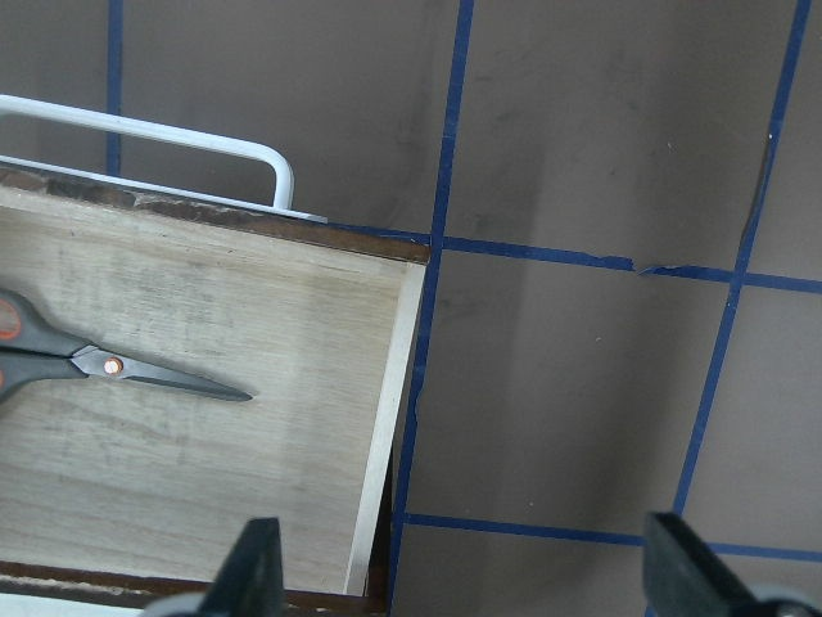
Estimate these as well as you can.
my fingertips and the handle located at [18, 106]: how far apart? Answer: 11.8 inches
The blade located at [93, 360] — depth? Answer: 13.4 inches
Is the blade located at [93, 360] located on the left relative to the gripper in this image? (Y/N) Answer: Y
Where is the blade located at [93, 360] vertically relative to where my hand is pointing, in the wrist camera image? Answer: Up by 0.5 inches
